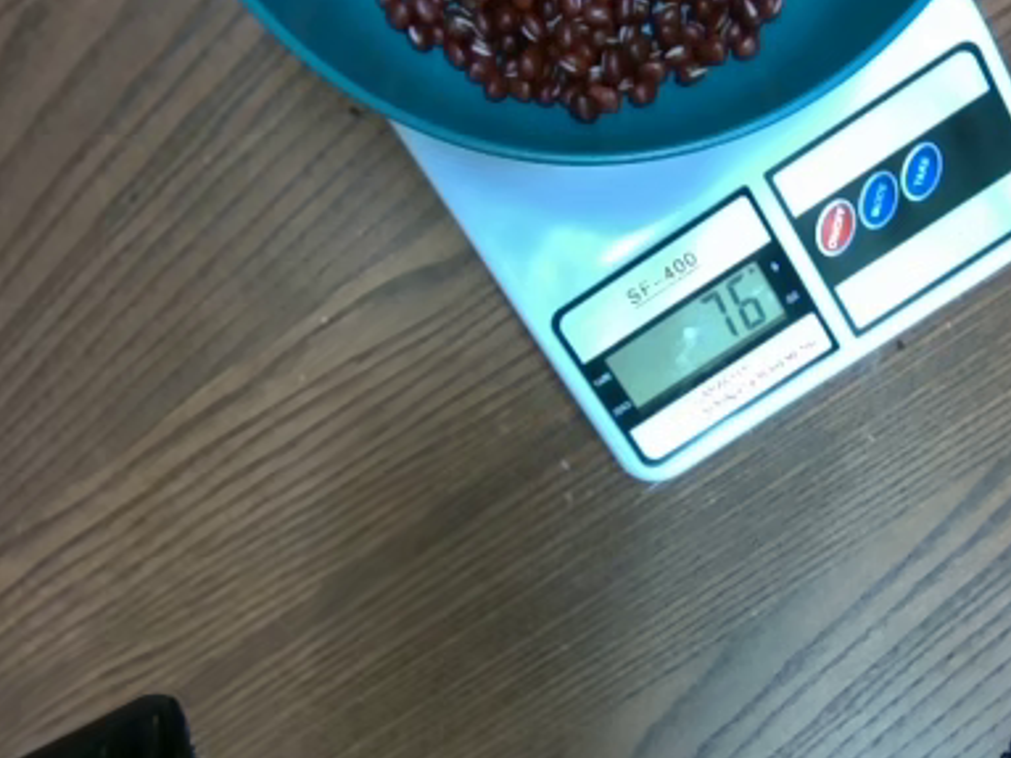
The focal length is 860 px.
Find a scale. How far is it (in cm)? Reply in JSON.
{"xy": [714, 270], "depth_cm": 24.8}
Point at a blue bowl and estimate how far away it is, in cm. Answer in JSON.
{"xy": [851, 6], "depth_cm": 19.2}
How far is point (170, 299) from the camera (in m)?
0.267
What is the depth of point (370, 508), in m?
0.279
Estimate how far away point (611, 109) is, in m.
0.208
